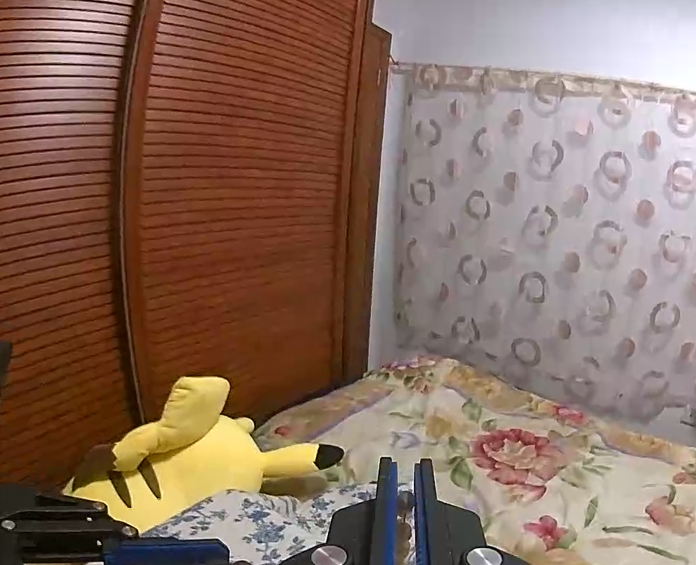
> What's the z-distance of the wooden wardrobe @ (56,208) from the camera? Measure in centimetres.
70.7 cm
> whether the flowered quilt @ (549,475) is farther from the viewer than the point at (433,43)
no
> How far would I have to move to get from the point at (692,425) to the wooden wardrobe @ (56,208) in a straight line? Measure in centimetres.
240.8 cm
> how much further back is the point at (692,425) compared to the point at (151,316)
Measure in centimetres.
57.0 cm
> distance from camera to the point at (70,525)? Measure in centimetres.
14.6 cm
